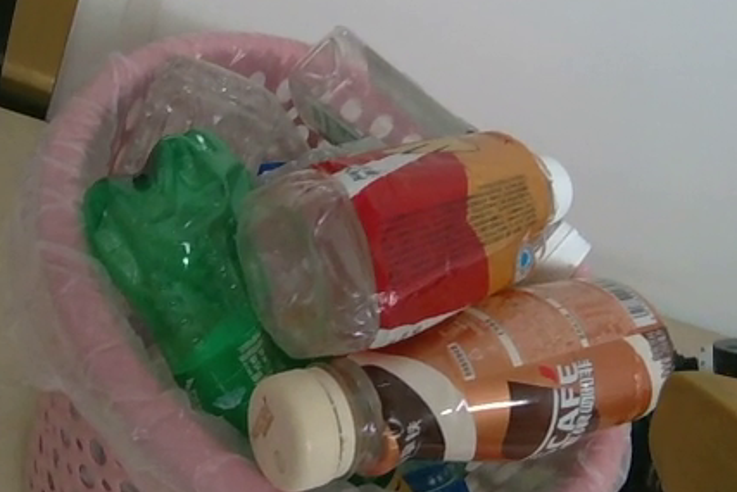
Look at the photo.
Using the usual image convention with the origin at the top-left corner, which has a greater row index: the green bottle at (161, 227) or the cream cap at (299, 416)?
A) the cream cap
B) the green bottle
A) the cream cap
Splitting the image down the middle, would the left piece hold more or less of the green bottle at (161, 227) than the right piece?
A) less
B) more
B) more
Which direction, left or right, would the cream cap at (299, 416) need to go to end up on the other side of the green bottle at (161, 227) as seen by the camera?
A) right
B) left
B) left
Trimming the image from the top edge downward, which of the cream cap at (299, 416) or the green bottle at (161, 227) stays visible longer?
A) the green bottle
B) the cream cap
B) the cream cap
